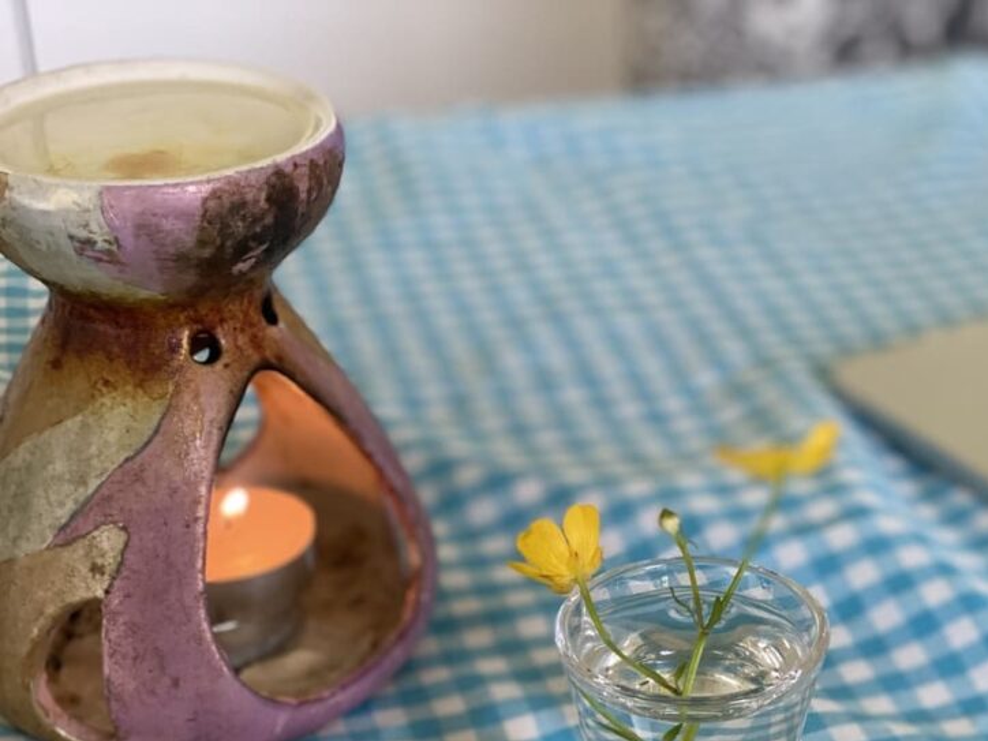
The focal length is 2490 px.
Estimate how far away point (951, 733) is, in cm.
49.8
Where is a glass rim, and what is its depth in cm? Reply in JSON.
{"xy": [699, 562], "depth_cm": 44.6}
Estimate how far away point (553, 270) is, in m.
0.692
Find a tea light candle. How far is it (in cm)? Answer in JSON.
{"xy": [255, 568], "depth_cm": 48.6}
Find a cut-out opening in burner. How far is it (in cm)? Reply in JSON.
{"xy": [303, 549], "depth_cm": 49.6}
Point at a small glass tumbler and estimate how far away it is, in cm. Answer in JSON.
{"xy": [692, 729], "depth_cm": 42.1}
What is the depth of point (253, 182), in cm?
42.2
